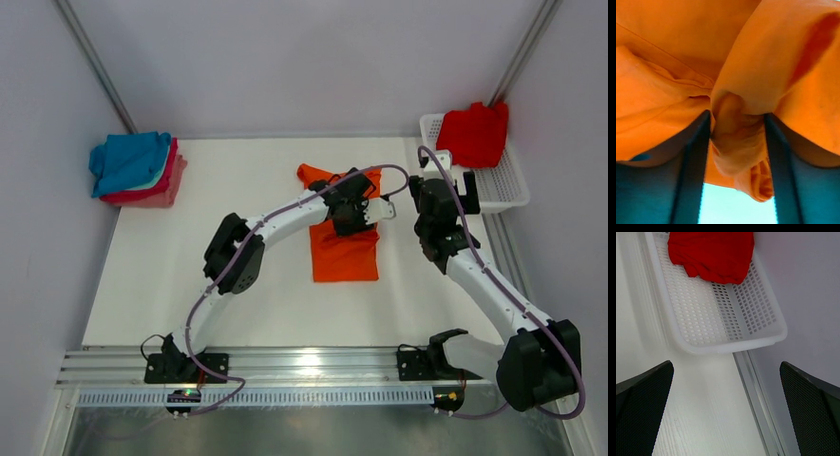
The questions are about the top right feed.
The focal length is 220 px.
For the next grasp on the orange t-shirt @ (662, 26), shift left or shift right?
left
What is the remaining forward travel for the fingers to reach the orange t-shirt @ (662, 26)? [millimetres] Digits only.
64
